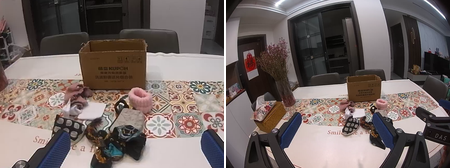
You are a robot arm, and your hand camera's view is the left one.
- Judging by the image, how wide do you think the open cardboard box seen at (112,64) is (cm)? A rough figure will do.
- approximately 23cm
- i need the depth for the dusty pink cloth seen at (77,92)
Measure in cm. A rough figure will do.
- approximately 53cm
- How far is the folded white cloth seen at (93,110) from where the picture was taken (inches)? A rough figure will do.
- approximately 19in
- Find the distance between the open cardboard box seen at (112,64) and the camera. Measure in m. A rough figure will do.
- approximately 0.53m
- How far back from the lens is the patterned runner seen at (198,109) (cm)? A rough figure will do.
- approximately 49cm
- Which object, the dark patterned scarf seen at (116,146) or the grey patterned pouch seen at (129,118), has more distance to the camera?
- the grey patterned pouch
